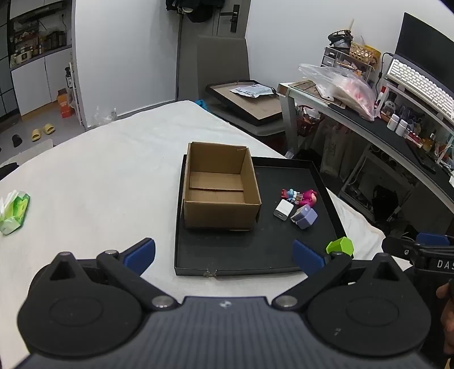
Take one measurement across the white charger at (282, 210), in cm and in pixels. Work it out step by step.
Real size ≈ 5.2 cm
Edges: (278, 218), (288, 201)
Size in the image = √((288 − 278)² + (218 − 201)²) = 20 px
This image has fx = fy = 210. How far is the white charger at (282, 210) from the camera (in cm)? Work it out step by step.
Depth = focal length × real size ÷ size in the image = 210 × 5.2 ÷ 20 = 54.6 cm
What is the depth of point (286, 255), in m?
0.45
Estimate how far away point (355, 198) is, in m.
0.90
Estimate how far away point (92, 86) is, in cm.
130.6
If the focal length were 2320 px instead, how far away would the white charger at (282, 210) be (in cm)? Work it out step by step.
Depth = focal length × real size ÷ size in the image = 2320 × 5.2 ÷ 20 = 603.2 cm
